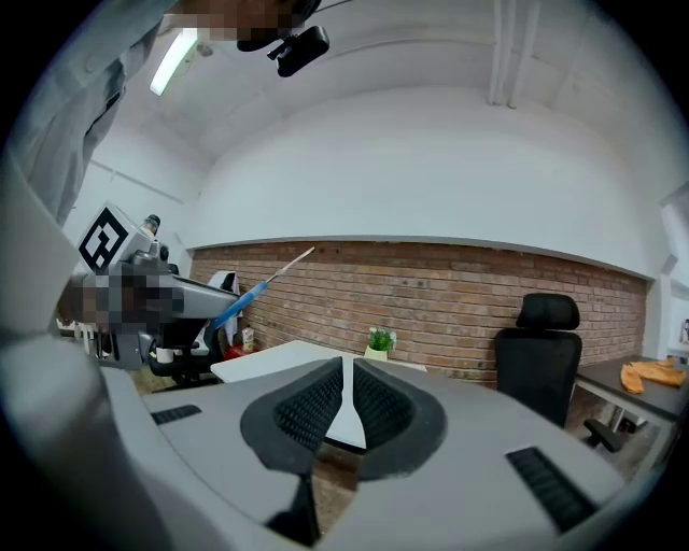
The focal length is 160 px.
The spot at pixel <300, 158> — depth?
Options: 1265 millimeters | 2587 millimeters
1265 millimeters

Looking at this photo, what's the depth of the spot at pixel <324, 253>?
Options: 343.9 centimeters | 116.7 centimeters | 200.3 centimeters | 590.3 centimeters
116.7 centimeters

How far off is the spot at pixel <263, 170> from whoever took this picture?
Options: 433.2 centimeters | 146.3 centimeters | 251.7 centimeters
146.3 centimeters

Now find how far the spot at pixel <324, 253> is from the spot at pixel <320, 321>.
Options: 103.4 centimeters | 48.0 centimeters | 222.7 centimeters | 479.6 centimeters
48.0 centimeters

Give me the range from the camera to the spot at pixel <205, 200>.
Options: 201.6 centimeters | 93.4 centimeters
201.6 centimeters

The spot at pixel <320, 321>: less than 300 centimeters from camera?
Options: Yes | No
Yes

